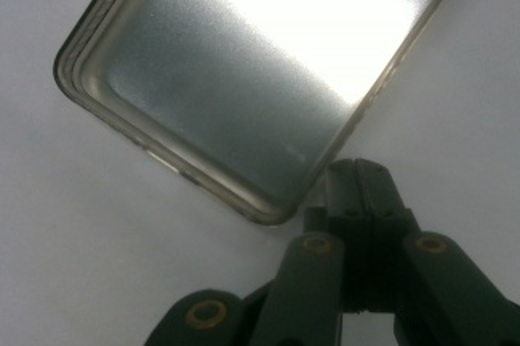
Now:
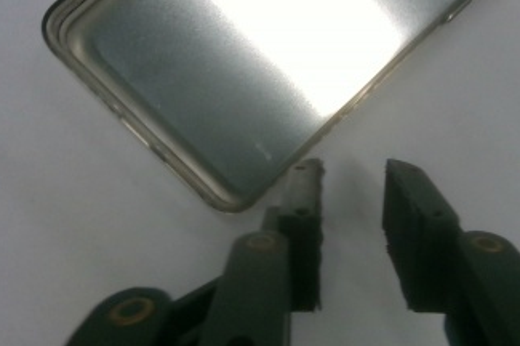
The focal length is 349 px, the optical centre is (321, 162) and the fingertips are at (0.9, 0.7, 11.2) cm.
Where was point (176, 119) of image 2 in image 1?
[200, 140]
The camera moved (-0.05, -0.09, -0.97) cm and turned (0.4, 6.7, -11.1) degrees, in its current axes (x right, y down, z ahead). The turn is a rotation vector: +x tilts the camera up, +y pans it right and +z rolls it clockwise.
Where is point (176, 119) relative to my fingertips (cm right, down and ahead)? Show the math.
Same point in image 1: (200, 140)
Lens distortion: small, but the parallax is too slight for a reliable depth
Estimated depth ≈ 11.1 cm
Right of the camera = (x − centre x) × depth / focal length = (176 − 321) × 11.1 / 349 = -4.6 cm
Down from the camera = (y − centre y) × depth / focal length = (119 − 162) × 11.1 / 349 = -1.4 cm
Offset = (right, down, depth) − fingertips = (-4.6, -1.4, 11.1) − (0.9, 0.7, 11.2) = (-5.5, -2.1, -0.1) cm
Between the fingers? no
